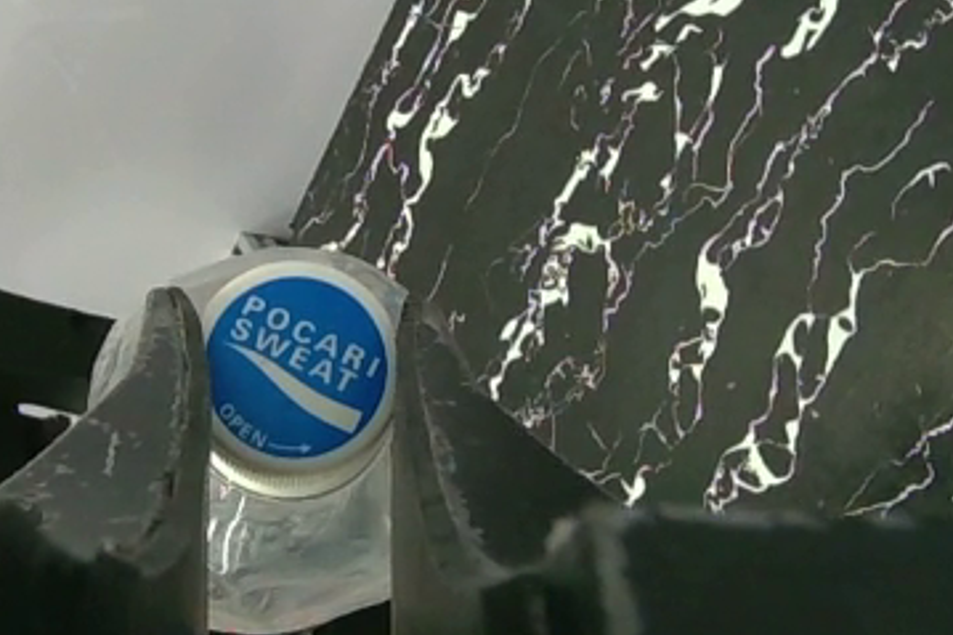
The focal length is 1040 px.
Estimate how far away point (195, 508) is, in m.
0.08
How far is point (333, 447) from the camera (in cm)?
13.2
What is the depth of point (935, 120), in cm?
38.9
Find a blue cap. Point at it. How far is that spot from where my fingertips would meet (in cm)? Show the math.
Where the fingertips would meet: at (319, 327), depth ≈ 14.9 cm
Blue cap: at (295, 333), depth ≈ 13.5 cm
Forward = object depth - fingertip depth = 13.5 - 14.9 = -1.4 cm
Right of the fingertips ≈ -0.3 cm
Down from the fingertips ≈ -0.1 cm
Total distance = √(forward² + right² + down²) = √((-1.4)² + (-0.3)² + (-0.1)²) = 1.4 cm
